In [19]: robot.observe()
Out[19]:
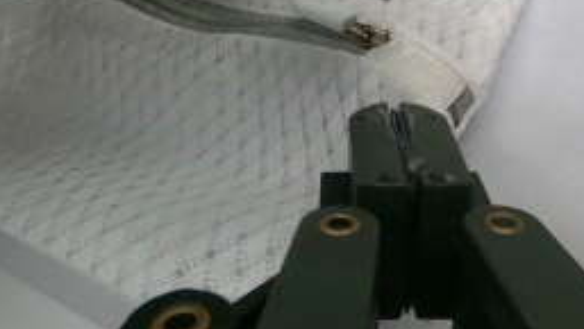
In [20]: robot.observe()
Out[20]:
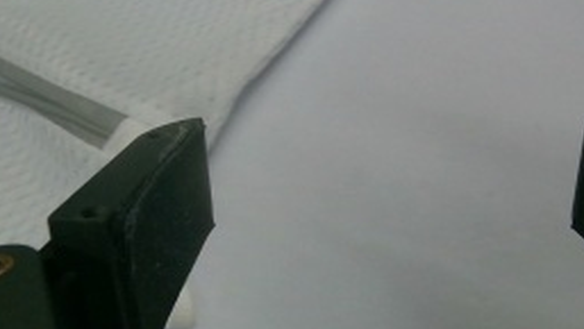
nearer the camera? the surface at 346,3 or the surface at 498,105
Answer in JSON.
{"answer": "surface at 498,105"}
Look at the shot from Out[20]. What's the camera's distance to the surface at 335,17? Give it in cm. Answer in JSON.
{"answer_cm": 22.6}
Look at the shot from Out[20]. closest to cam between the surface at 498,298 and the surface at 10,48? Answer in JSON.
{"answer": "surface at 498,298"}
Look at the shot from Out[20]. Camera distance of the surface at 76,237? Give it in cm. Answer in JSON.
{"answer_cm": 7.1}
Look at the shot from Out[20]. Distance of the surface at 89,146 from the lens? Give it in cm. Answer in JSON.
{"answer_cm": 21.1}
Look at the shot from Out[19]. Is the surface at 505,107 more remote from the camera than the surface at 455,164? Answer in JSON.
{"answer": true}
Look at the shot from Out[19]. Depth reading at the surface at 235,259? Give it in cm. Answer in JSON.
{"answer_cm": 10.9}
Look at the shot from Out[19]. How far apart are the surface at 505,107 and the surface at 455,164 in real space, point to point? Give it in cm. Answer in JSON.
{"answer_cm": 6.6}
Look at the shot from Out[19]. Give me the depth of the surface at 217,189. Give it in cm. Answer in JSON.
{"answer_cm": 13.2}
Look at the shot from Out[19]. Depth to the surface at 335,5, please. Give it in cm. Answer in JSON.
{"answer_cm": 15.4}
